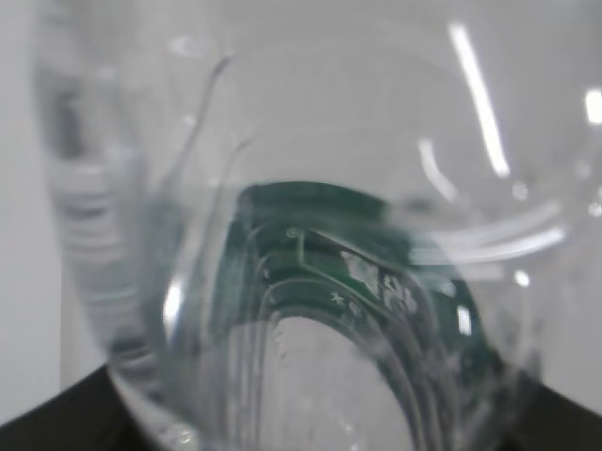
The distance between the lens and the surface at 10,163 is 0.397 m.
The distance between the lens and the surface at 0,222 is 0.376 m.
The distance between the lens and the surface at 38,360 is 0.398 m.
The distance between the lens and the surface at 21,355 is 0.376 m.
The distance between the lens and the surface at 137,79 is 0.344 m.
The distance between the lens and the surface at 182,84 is 0.343 m.
